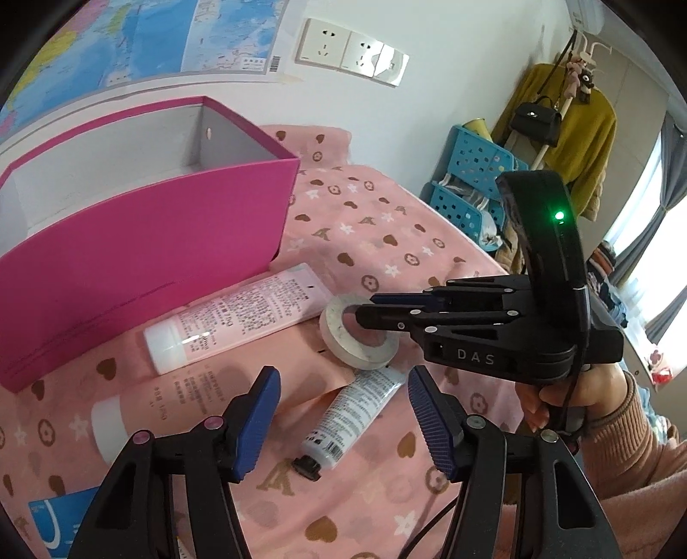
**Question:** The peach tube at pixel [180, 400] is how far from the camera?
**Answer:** About 11.3 cm.

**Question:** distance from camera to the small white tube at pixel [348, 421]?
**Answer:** About 14.3 cm.

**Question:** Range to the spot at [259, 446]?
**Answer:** About 8.2 cm.

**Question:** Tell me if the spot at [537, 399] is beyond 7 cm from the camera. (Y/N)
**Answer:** Y.

